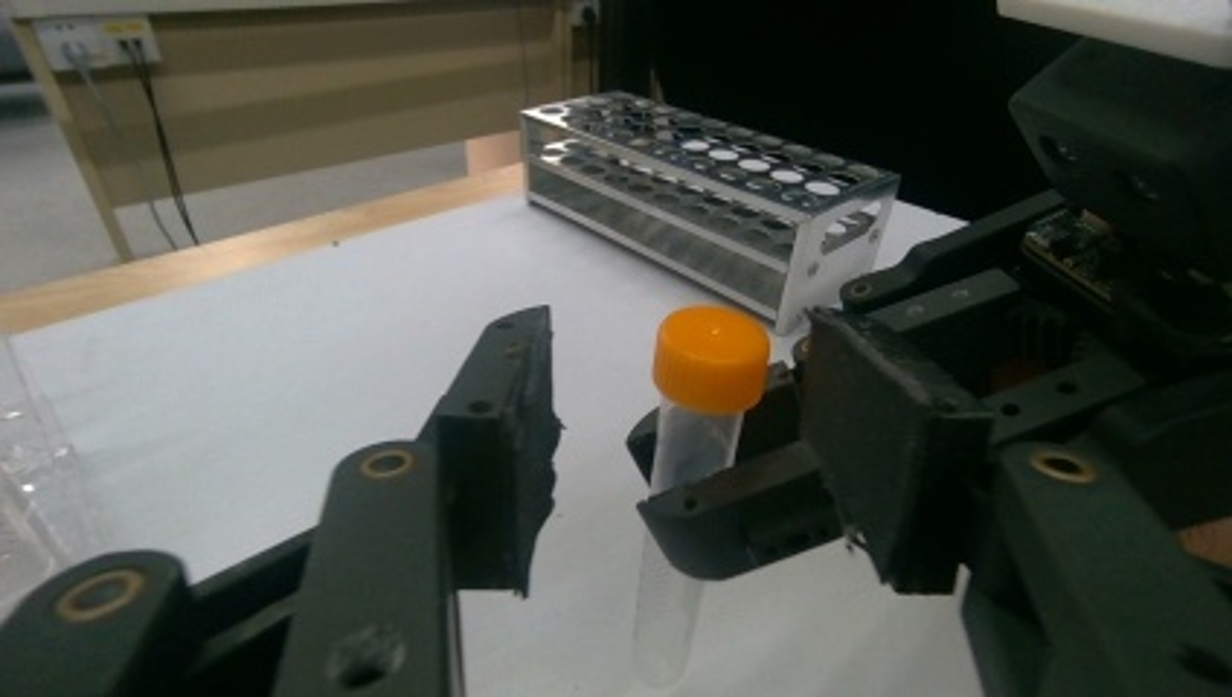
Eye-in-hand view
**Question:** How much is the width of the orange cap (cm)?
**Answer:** about 2.0 cm

